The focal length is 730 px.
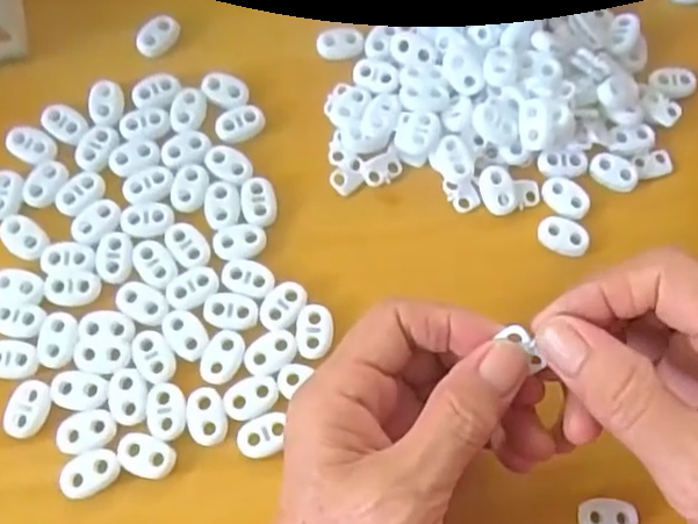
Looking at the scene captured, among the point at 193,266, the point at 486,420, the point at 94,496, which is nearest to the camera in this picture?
the point at 486,420

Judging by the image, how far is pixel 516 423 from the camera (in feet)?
0.844

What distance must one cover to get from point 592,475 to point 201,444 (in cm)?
15.7

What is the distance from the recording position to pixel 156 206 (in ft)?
1.055

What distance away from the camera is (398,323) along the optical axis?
0.829 feet

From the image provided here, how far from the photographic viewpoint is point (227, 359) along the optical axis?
302 millimetres

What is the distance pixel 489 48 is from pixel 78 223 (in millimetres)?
198

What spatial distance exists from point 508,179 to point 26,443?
0.229 meters

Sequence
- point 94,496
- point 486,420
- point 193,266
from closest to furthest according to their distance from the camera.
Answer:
point 486,420 < point 94,496 < point 193,266

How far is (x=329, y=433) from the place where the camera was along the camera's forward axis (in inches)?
9.23

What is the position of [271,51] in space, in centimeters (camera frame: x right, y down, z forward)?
(-3.7, -10.0, 35.1)

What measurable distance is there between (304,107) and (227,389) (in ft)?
0.438

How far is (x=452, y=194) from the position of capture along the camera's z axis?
0.331 m

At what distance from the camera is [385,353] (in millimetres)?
249

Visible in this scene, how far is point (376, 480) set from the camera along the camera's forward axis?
0.731 feet

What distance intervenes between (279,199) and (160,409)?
4.02 inches

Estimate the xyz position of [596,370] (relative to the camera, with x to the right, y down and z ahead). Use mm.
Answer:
(76, 33, 225)

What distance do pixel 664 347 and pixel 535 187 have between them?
103 millimetres

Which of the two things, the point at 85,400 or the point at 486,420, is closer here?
the point at 486,420

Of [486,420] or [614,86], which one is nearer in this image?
[486,420]

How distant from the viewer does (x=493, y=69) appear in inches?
12.92

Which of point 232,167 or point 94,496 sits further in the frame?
point 232,167

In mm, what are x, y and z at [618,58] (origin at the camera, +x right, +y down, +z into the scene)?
(128, -97, 348)
